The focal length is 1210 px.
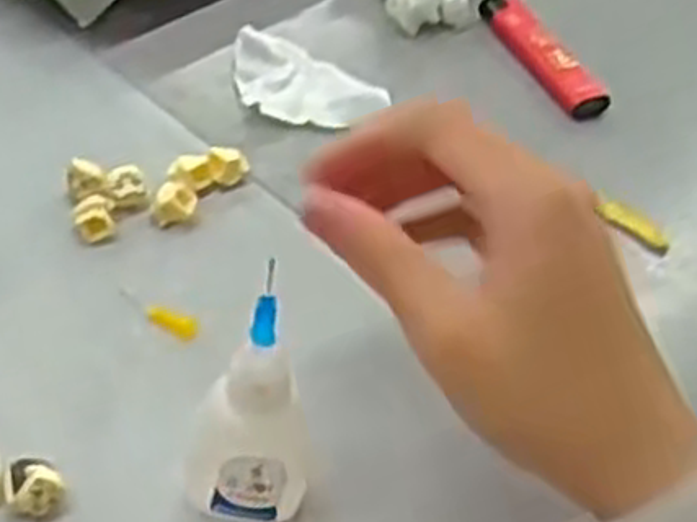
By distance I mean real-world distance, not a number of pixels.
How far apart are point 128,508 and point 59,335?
0.071 metres

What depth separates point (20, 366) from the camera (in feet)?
1.257

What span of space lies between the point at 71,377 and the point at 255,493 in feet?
0.250

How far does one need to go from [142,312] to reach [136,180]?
56mm

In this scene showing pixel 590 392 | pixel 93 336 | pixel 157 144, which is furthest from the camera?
pixel 157 144

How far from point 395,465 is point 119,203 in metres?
0.142

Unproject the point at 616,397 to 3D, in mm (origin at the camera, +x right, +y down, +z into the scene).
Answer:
(69, 35, 317)

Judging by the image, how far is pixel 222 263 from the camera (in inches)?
17.04

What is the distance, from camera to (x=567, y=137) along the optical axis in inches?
20.53

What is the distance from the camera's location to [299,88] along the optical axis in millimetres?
501

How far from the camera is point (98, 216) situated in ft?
1.397

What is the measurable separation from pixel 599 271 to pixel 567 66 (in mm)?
223

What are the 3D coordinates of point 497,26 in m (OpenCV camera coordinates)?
(0.067, -0.105, 0.547)

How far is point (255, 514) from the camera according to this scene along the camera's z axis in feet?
1.163

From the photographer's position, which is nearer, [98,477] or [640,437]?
[640,437]

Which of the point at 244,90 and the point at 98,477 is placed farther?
the point at 244,90

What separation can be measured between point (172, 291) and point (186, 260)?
0.052 ft

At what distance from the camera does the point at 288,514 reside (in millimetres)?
357

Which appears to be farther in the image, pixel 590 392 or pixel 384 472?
pixel 384 472

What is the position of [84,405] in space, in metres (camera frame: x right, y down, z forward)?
(-0.082, 0.045, 0.374)

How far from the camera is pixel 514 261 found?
32.1cm

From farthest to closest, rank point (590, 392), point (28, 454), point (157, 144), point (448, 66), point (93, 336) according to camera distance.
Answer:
1. point (448, 66)
2. point (157, 144)
3. point (93, 336)
4. point (28, 454)
5. point (590, 392)

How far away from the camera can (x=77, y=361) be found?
38.8 centimetres
